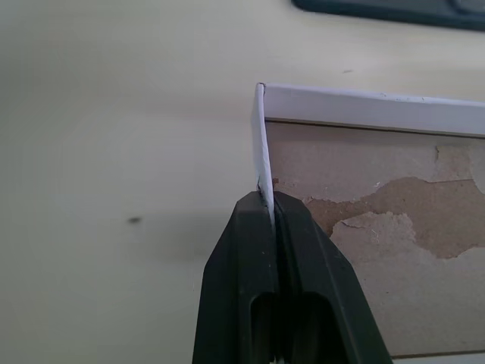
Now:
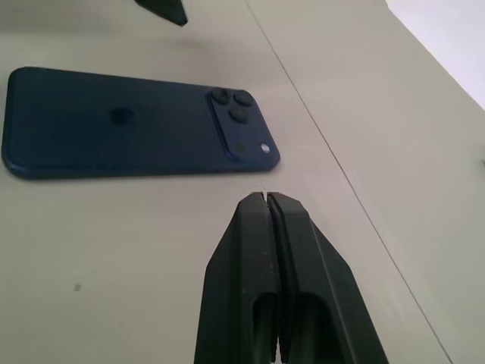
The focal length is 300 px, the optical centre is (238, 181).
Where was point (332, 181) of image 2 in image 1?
out of view
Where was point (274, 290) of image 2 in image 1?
on the gripper
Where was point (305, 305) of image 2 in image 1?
on the gripper
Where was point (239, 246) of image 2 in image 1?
on the gripper
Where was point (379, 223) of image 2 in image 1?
out of view
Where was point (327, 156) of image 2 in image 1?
out of view
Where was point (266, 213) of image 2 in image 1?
on the gripper
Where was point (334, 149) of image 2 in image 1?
out of view
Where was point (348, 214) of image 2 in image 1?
out of view
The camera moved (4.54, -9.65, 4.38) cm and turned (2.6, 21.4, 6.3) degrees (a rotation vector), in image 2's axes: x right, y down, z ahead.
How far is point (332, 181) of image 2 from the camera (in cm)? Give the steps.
Same point in image 1: out of view, so can't triangulate
Depth by eye ≈ 26.6 cm
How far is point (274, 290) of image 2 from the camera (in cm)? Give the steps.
Same point in image 1: it moves with the camera, so can't triangulate
Depth by eye ≈ 5.8 cm
